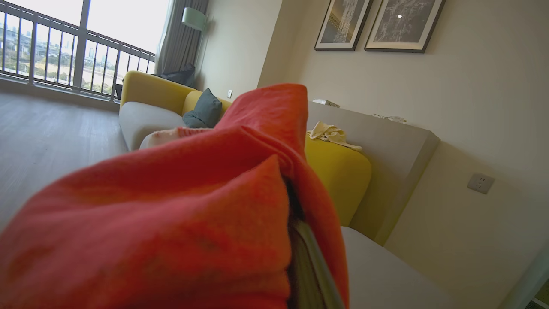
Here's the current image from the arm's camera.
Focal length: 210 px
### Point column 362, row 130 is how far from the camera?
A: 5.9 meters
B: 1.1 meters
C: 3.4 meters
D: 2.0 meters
B

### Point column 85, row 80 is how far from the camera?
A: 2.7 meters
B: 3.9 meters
A

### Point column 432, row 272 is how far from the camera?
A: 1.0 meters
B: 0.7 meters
A

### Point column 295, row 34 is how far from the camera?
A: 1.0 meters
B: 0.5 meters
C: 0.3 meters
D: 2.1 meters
D

